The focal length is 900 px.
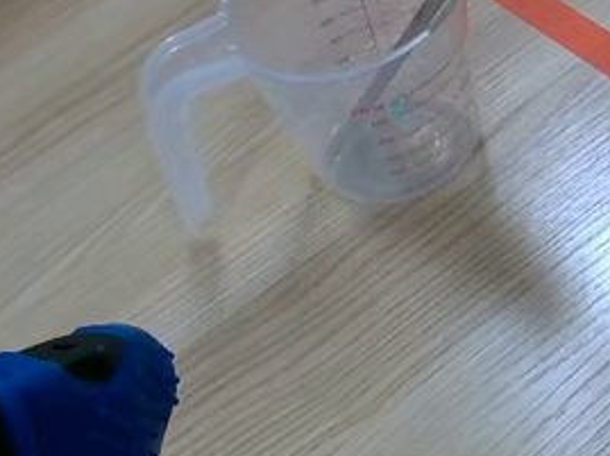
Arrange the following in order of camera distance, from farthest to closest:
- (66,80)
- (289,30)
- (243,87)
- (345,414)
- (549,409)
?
(66,80) → (243,87) → (289,30) → (345,414) → (549,409)

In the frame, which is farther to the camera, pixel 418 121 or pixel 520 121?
pixel 520 121

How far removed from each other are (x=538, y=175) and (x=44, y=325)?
0.221m

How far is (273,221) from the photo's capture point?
397 mm

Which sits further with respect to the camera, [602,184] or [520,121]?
[520,121]

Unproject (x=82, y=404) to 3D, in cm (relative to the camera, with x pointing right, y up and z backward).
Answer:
(-2.3, -1.8, -9.5)

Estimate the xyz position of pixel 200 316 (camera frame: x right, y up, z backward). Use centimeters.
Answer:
(-4.2, -3.7, -37.8)

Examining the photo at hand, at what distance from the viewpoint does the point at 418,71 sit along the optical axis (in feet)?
1.054

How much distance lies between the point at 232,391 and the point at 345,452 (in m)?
0.056

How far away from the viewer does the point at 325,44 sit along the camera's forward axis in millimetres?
388

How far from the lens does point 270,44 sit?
1.217 ft

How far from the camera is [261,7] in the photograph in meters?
0.370

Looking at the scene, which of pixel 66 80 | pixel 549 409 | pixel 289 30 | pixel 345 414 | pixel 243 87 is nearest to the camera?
pixel 549 409

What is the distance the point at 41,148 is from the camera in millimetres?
481

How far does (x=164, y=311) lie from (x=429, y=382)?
0.123 m

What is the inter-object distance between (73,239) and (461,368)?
202 millimetres

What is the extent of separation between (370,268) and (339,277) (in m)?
0.014

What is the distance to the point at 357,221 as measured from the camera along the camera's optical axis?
1.250 feet

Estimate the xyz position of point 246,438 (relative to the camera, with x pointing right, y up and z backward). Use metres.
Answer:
(-0.022, -0.079, -0.335)

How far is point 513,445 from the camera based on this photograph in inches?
11.64

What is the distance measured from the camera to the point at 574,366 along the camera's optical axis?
0.305 metres

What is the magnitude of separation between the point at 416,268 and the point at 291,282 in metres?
0.053
